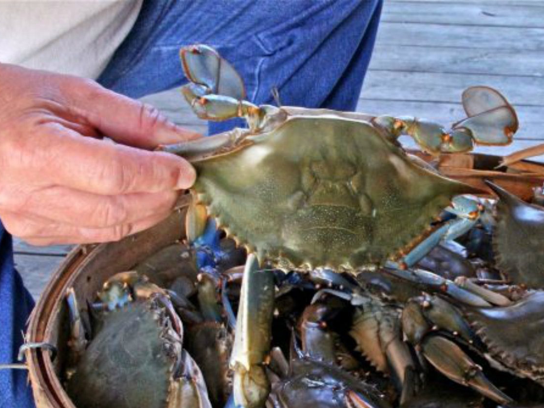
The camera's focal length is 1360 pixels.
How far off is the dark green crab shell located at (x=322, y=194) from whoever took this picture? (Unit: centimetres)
70.8 centimetres
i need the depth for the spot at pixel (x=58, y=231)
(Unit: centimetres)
74.3 centimetres
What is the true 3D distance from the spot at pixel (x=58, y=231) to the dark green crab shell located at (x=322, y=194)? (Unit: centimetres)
15.2 centimetres
